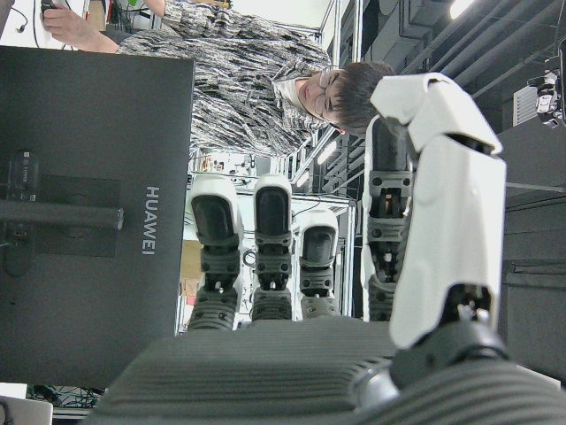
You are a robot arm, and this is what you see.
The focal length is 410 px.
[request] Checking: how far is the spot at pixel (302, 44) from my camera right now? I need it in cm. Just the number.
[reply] 147.3
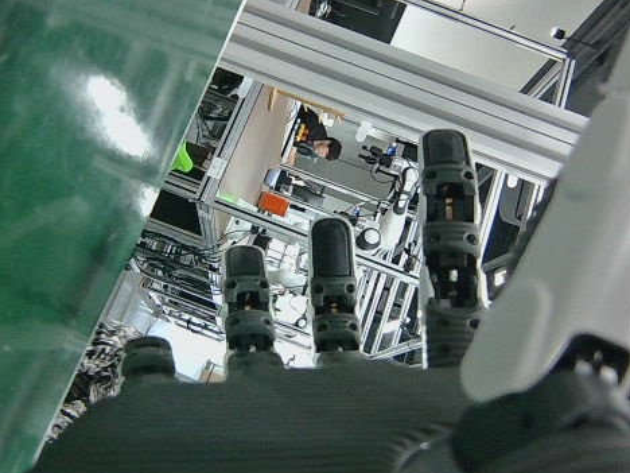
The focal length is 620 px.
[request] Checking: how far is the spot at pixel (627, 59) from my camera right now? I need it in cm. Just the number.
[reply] 7.9
